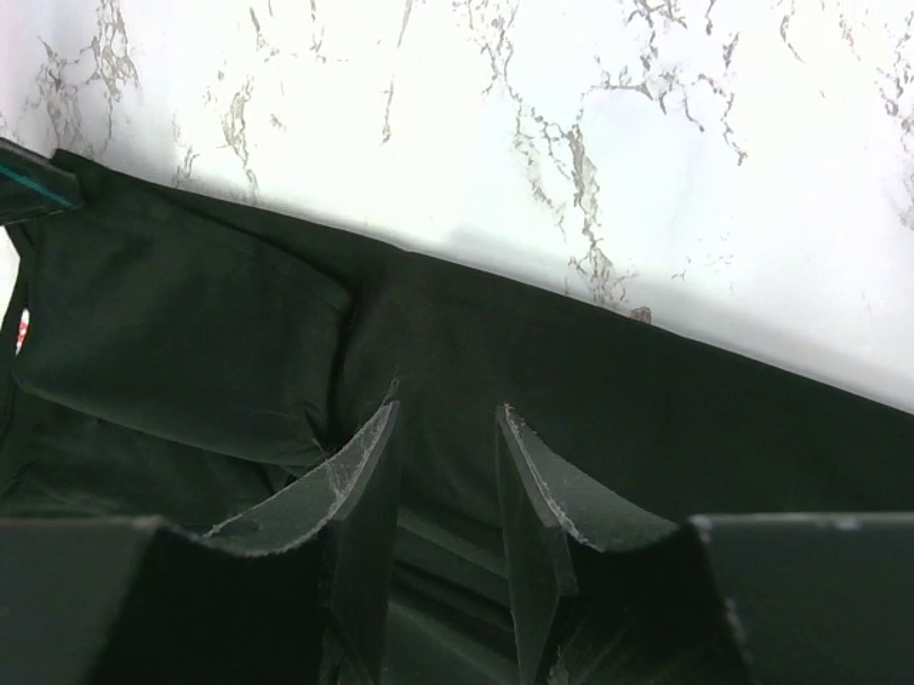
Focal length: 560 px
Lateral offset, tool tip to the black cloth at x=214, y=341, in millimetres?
left: 103mm
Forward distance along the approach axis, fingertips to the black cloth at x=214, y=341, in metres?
approximately 0.079m
